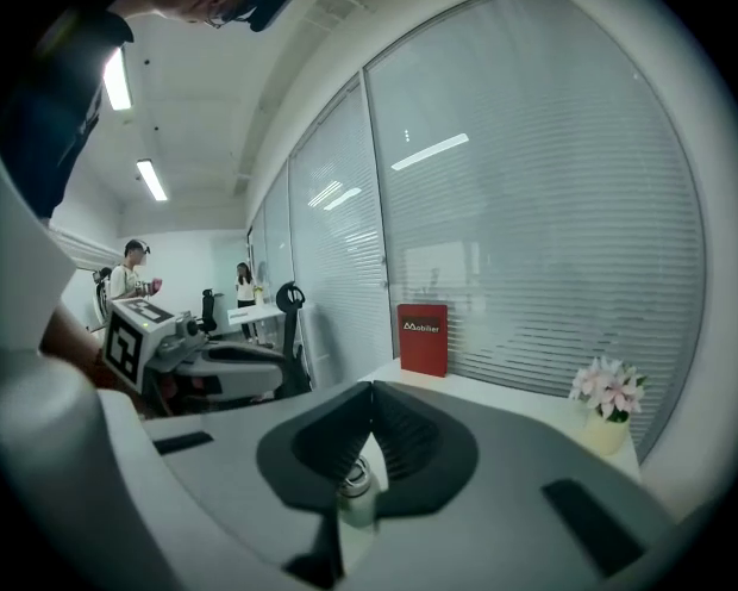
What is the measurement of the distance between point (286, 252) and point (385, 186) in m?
1.265

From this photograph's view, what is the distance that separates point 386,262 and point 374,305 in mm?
215

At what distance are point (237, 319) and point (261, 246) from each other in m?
1.355

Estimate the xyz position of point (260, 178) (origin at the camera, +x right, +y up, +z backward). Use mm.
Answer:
(-1685, 1804, -2227)

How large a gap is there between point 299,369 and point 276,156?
223.5 centimetres

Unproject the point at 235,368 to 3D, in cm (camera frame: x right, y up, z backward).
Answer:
(-12.3, -6.8, -13.6)

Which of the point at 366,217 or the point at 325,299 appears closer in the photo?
the point at 366,217

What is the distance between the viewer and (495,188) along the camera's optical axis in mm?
404

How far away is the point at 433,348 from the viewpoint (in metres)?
0.573

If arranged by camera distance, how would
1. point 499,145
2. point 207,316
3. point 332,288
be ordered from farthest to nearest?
point 207,316 → point 332,288 → point 499,145

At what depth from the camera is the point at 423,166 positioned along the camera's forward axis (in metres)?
0.552

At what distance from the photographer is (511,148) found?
337mm

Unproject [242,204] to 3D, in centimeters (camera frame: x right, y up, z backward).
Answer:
(-283.2, 202.3, -326.4)

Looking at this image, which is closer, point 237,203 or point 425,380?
point 425,380

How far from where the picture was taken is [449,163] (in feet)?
1.588

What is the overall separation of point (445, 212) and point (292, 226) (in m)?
1.358

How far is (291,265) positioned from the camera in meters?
1.556

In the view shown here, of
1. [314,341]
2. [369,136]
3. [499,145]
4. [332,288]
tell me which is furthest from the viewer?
[314,341]

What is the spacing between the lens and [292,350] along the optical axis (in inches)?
39.08

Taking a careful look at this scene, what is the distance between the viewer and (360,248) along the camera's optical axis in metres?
0.859

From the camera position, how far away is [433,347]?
57.3 cm

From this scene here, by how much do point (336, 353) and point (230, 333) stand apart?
11.014 feet

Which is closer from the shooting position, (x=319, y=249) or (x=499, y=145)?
(x=499, y=145)
